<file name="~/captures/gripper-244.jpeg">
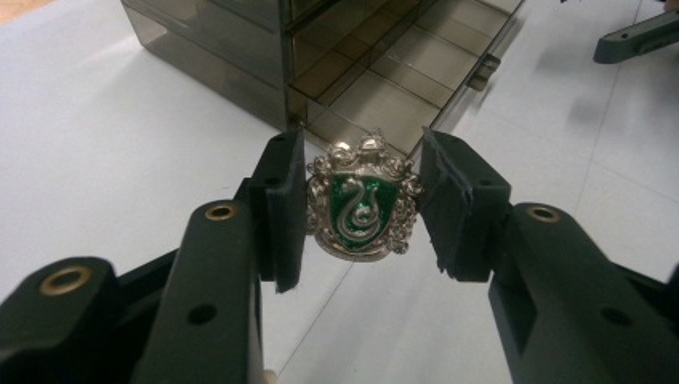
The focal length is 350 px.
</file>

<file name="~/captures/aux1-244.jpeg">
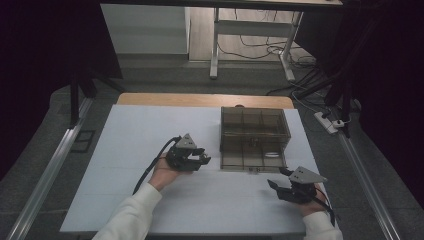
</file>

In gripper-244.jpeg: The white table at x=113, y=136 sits 20.5 centimetres from the camera.
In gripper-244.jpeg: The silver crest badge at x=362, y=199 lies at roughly 9.2 centimetres from the camera.
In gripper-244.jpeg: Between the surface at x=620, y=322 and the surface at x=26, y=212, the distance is 23.8 centimetres.
